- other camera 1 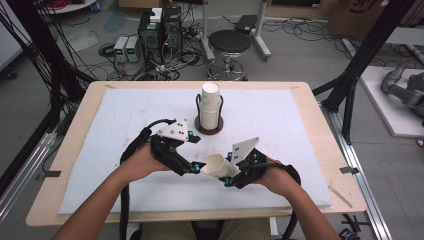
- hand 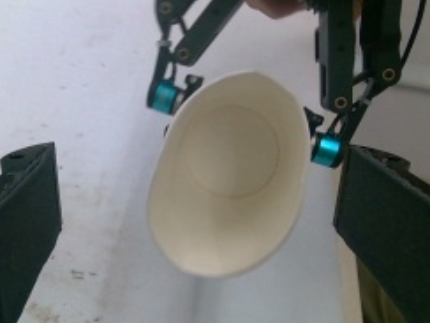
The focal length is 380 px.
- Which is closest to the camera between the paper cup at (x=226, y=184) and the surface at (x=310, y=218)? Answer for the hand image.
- The paper cup at (x=226, y=184)
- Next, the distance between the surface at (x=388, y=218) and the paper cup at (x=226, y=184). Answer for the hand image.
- 9.4cm
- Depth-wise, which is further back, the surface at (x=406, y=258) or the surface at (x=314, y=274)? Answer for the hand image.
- The surface at (x=314, y=274)
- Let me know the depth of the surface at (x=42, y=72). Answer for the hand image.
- 32.6cm
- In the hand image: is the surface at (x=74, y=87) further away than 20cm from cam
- Yes
